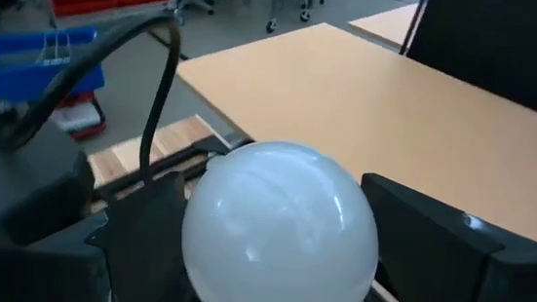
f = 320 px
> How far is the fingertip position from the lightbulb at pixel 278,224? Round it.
Measured at the fingertips, my distance to the lightbulb at pixel 278,224 is 3 cm.
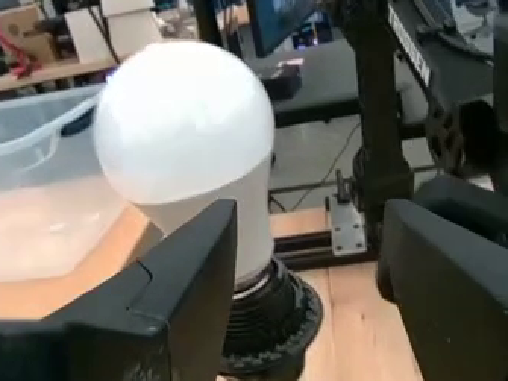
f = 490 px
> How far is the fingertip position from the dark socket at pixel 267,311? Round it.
Measured at the fingertips, my distance to the dark socket at pixel 267,311 is 9 cm.
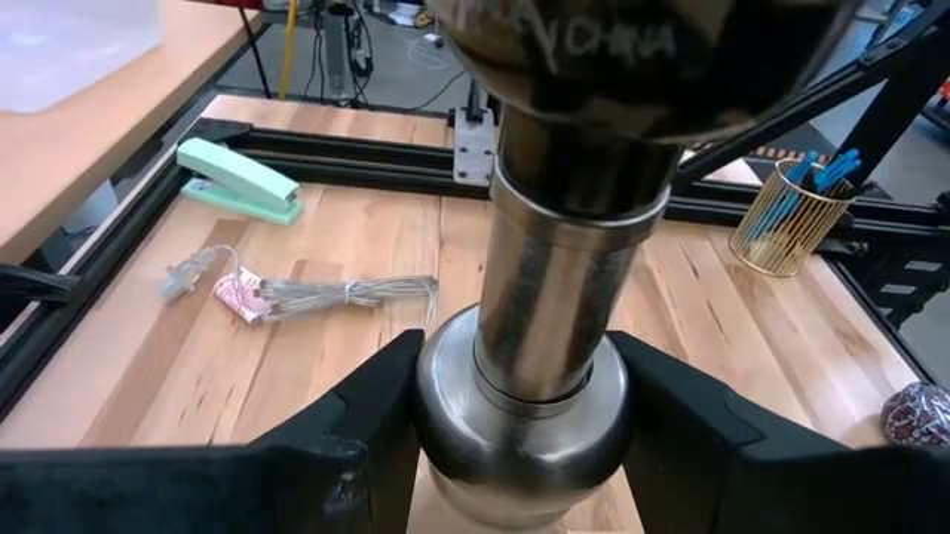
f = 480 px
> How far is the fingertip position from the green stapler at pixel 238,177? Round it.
Measured at the fingertips, my distance to the green stapler at pixel 238,177 is 38 cm.
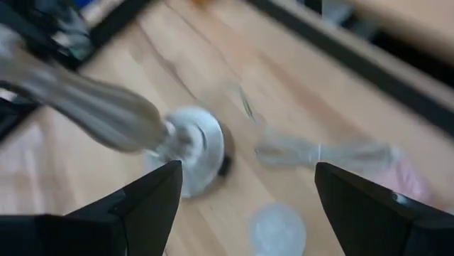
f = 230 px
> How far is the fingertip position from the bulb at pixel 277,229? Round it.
Measured at the fingertips, my distance to the bulb at pixel 277,229 is 19 cm.
